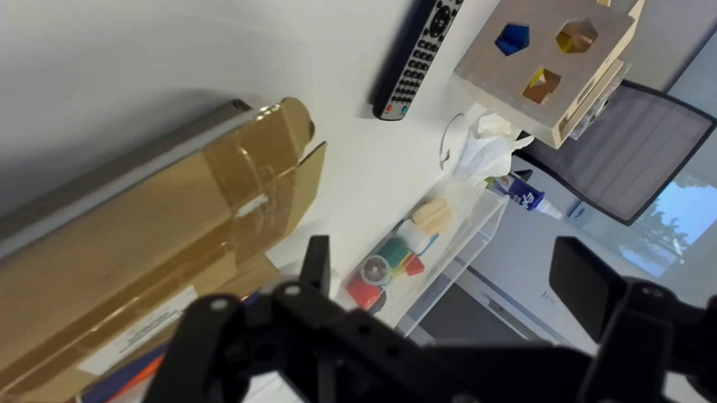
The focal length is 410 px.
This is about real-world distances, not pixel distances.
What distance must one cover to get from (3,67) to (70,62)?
0.026 metres

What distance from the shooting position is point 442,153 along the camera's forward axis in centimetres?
67.2

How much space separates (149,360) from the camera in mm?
339

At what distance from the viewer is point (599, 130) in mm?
1698

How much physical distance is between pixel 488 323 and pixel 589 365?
452.0cm

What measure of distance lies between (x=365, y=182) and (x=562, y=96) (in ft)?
0.819

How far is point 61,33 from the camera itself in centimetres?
19.4

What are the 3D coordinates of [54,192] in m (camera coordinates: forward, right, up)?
(0.236, -0.176, 0.006)

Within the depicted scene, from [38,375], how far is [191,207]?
11.8 centimetres

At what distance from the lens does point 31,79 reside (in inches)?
7.74

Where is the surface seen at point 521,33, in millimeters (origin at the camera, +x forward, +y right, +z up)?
(488, 189, 201)

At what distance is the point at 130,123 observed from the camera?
24.7 centimetres

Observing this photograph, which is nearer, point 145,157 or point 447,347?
point 447,347

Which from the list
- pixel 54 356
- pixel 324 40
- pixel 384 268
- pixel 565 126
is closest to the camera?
pixel 54 356

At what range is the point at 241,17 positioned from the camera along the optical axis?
258 mm

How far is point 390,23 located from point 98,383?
37.6 centimetres

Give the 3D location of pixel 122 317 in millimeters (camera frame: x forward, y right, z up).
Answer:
(239, -139, -66)

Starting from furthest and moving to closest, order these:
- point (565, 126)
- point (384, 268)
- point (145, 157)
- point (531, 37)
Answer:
point (384, 268) → point (565, 126) → point (531, 37) → point (145, 157)

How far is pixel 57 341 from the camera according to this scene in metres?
0.207

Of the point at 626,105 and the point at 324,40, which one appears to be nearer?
the point at 324,40

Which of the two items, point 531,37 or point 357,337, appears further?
point 531,37

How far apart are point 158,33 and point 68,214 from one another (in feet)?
0.353

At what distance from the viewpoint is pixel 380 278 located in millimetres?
696
